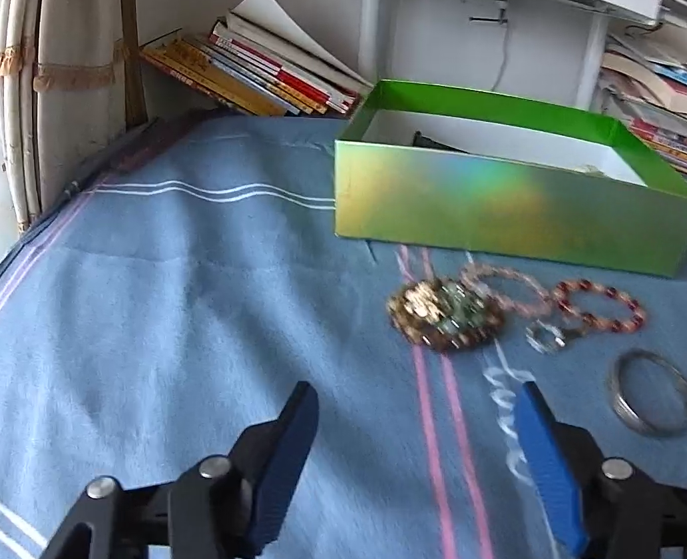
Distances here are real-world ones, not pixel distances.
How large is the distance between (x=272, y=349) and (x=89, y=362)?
115 millimetres

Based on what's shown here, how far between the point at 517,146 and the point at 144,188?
38.5cm

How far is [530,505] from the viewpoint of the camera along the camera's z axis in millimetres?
140

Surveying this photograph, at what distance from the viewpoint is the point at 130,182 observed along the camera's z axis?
1.243 feet

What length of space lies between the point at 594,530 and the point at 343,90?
1.731 ft

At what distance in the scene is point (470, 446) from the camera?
166mm

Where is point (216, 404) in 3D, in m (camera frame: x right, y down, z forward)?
(-0.063, 0.059, 0.187)

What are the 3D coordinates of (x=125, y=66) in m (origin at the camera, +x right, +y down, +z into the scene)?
(-0.272, -0.249, 0.392)

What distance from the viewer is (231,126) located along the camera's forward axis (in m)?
0.476

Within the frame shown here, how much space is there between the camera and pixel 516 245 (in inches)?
10.51

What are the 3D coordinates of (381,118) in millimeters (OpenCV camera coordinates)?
(35, -168, 405)

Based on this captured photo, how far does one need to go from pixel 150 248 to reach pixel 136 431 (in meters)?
0.156

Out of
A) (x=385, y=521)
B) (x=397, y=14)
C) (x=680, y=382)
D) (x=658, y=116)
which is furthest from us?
(x=397, y=14)

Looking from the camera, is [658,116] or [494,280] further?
[658,116]

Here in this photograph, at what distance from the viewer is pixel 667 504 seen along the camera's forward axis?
54 millimetres

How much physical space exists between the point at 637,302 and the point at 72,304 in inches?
15.38

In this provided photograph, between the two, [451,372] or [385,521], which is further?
[451,372]

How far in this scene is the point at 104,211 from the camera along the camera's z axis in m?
0.337

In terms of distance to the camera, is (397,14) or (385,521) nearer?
(385,521)

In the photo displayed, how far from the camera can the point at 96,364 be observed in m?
0.205

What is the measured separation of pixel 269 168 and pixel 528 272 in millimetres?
253

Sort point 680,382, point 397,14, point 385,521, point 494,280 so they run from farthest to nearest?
1. point 397,14
2. point 494,280
3. point 680,382
4. point 385,521

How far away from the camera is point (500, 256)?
10.84 inches
